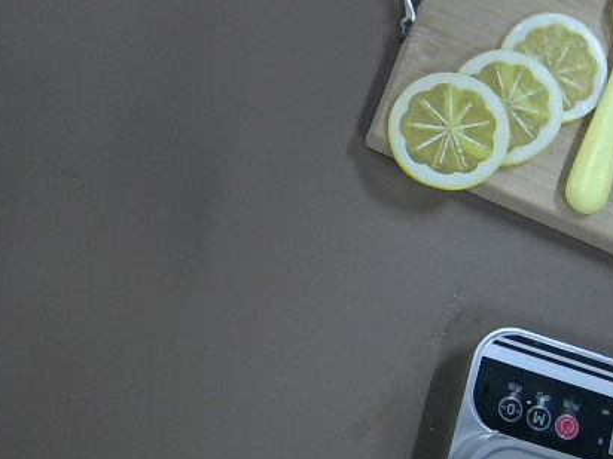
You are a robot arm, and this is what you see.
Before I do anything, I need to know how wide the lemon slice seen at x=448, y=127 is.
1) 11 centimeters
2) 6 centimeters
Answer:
2)
